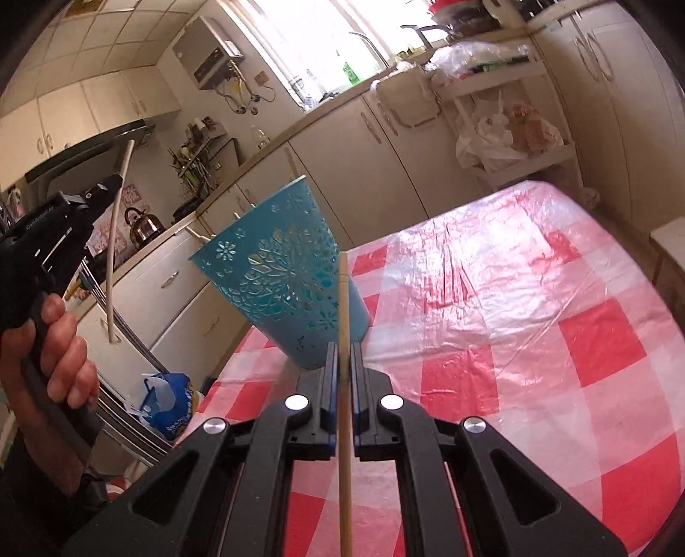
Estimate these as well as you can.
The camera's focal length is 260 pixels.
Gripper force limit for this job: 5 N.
> The point at x=302, y=230 from the worktop located at x=514, y=300, distance? Reply in plain English.
The distance is about 181 mm.
> Which one is farther, camera-wise: the worktop located at x=514, y=300 or the metal kettle located at x=144, y=222? Reply in plain English.
The metal kettle is more distant.
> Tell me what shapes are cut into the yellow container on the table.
The container is blue, with flower-like cut-outs.
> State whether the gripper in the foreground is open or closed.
Nearly closed, around a thin stick.
> Give me the range from the camera to the point at x=299, y=279. Reply in plain English.
Looks like 207 mm.
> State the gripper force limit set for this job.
5 N
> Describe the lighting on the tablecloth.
Bright light reflects off its shiny surface, causing glare.
